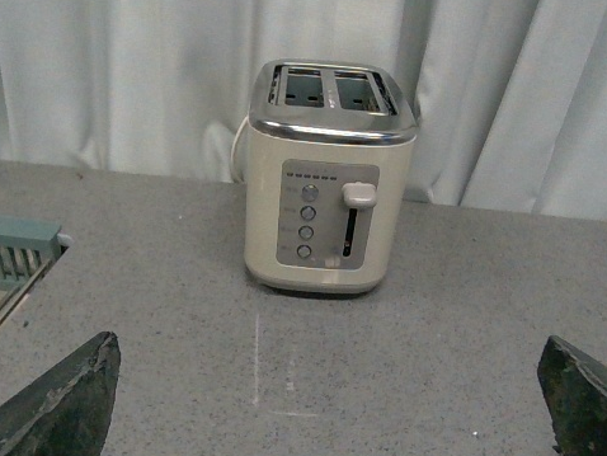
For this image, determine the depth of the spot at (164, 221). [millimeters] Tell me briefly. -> 636 millimetres.
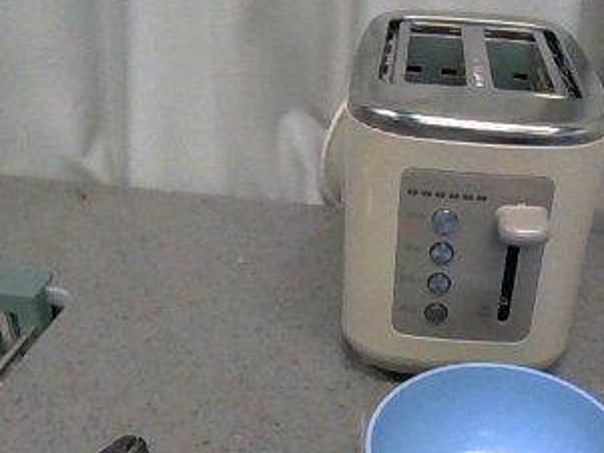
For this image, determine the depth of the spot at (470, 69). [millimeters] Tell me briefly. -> 495 millimetres.
